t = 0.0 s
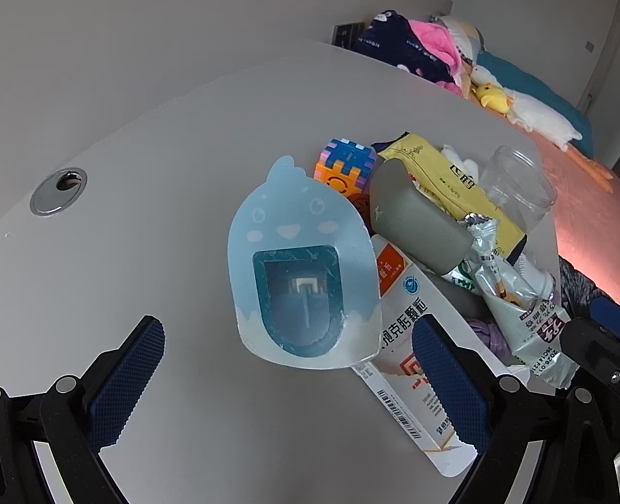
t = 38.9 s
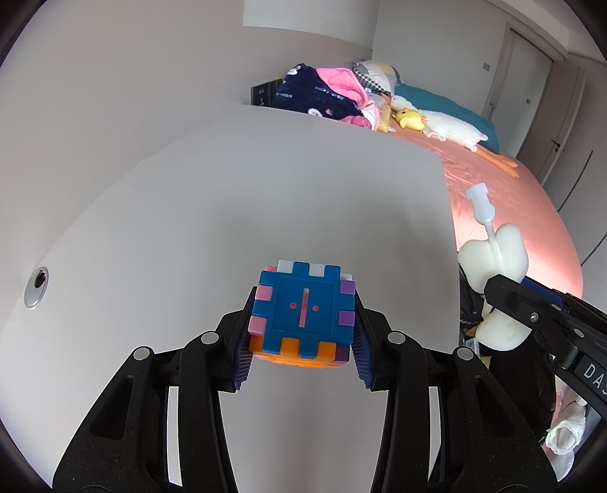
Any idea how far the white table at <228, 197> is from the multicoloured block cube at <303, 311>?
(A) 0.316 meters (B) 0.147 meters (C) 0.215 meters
(C) 0.215 meters
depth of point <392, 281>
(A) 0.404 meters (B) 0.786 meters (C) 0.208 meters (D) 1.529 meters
(C) 0.208 meters
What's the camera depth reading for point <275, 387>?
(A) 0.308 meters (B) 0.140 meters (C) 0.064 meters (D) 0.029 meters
(B) 0.140 meters
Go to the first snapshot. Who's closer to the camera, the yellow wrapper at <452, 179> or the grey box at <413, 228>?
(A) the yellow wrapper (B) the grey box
(B) the grey box
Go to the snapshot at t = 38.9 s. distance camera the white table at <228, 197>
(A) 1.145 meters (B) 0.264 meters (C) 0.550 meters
(B) 0.264 meters
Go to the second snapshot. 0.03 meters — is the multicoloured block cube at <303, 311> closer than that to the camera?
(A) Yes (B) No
(B) No
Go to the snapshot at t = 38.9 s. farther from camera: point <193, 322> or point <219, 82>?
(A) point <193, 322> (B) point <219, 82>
(B) point <219, 82>
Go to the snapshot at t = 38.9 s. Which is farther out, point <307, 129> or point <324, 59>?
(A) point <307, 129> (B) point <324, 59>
(B) point <324, 59>
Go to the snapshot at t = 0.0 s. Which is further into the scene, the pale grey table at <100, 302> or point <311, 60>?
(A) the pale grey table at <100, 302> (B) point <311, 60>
(B) point <311, 60>
